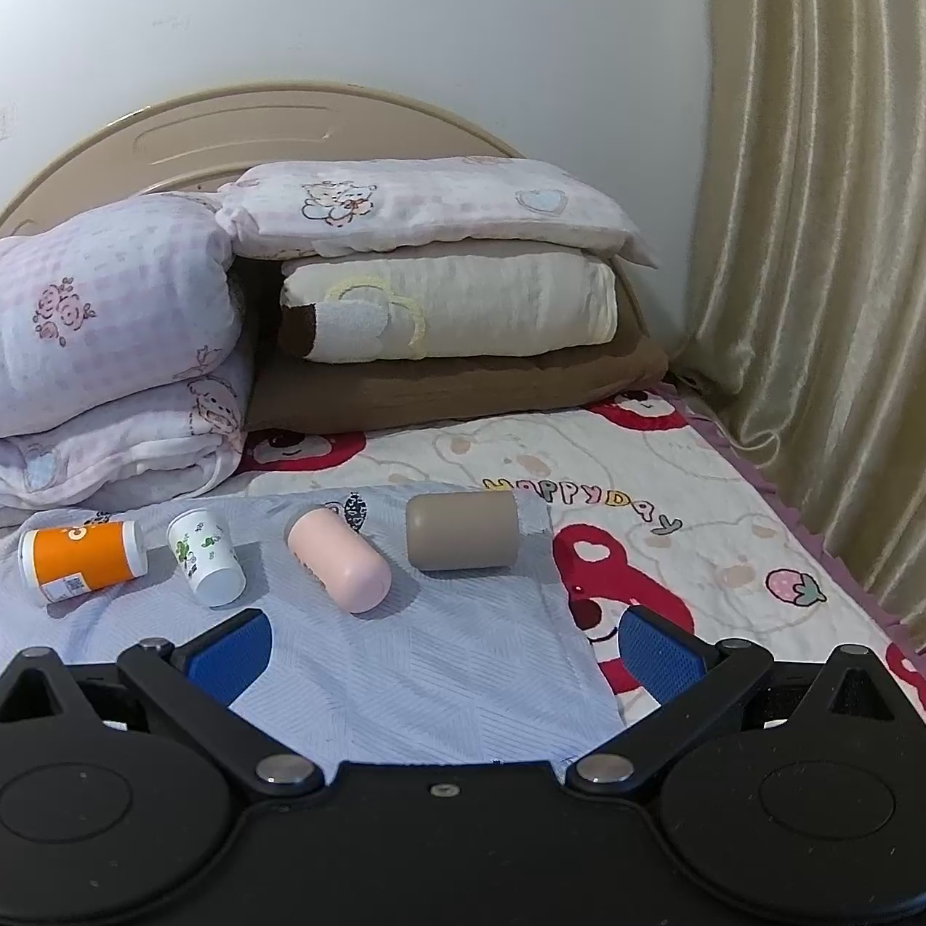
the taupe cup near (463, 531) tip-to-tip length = 107mm
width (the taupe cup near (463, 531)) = 75mm
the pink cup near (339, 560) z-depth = 474mm
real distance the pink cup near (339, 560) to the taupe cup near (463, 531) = 116mm
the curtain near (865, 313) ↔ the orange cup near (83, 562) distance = 1149mm
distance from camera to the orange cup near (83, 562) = 450mm
